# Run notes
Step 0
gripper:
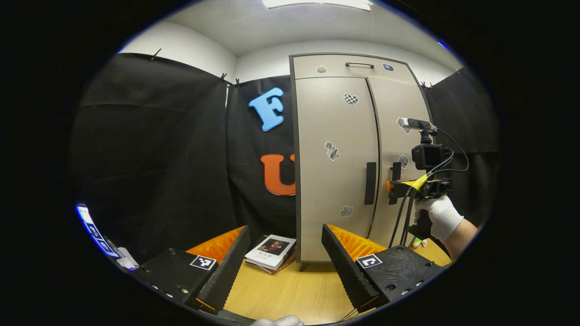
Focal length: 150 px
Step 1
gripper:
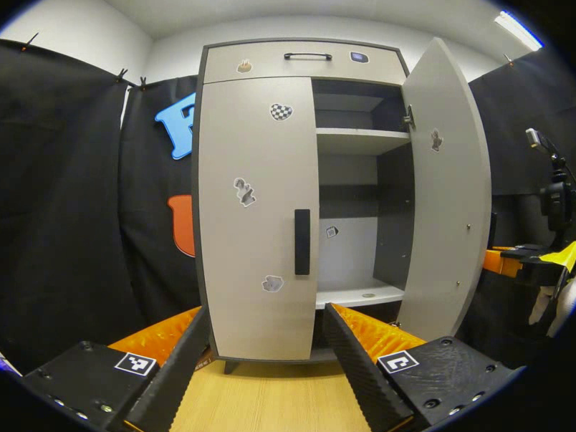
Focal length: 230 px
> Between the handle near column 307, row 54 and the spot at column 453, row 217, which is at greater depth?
handle near column 307, row 54
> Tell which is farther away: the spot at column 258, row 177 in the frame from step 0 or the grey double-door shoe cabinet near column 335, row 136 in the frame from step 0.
spot at column 258, row 177 in the frame from step 0
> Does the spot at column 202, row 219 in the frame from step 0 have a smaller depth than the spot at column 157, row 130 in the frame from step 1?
yes
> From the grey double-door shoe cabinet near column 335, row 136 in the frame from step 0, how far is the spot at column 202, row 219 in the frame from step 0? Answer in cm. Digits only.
82.3
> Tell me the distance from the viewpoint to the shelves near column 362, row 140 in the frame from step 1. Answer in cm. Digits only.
49.8
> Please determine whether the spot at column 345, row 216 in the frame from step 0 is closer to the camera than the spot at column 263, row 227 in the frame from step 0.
yes
